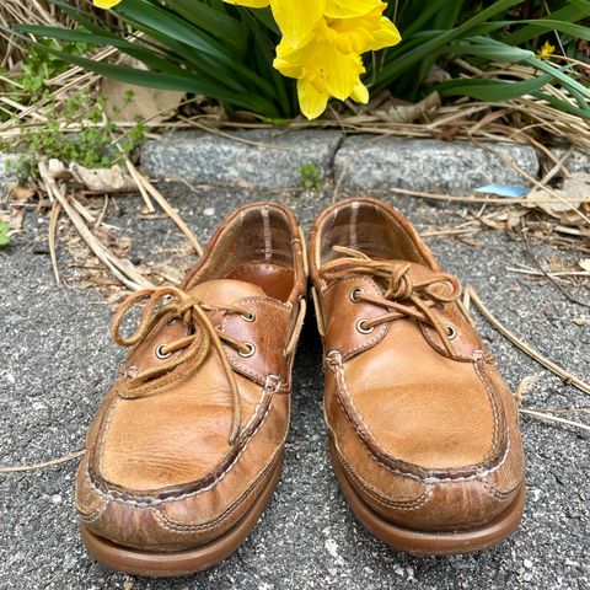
Question: Depth reading at the gray granite stone seen at (428,165)? Tell me briefly.
Answer: 83.7 cm from the camera.

Question: What's the extra depth of the spot at (561,358) beyond the leather shoelace seen at (187,343)? Tell me briefly.
Answer: 10.5 cm more distance.

Question: What's the depth of the green leaf seen at (170,82) in this frame? Tell me briefly.
Answer: Roughly 83.1 cm from the viewpoint.

Question: Work out how far the brown leather boat shoe seen at (198,406) is from the camera's viewpoint. Tell me briefly.
Answer: Depth: 57.8 cm.

Question: Next: the spot at (579,231) or the spot at (416,339), which is closer to the camera? Tell me briefly.
Answer: The spot at (416,339) is nearer.

Question: Give the depth of the spot at (465,243) relative to the camera. Tell me briefly.
Answer: The depth is 80.6 cm.

Question: How far off is the green leaf seen at (170,82) from the leather shoelace seen at (187,343)? Tell me briefly.
Answer: 31.1 cm or so.

